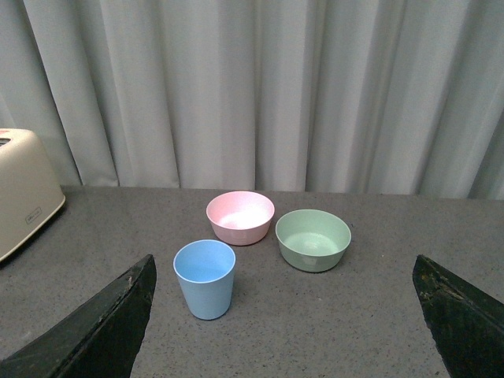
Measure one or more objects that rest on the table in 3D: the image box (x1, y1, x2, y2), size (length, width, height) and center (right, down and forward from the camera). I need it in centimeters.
- blue cup: [173, 239, 235, 320]; [7.6, 7.4, 8.4]; [-6.0, 12.4, 40.9] cm

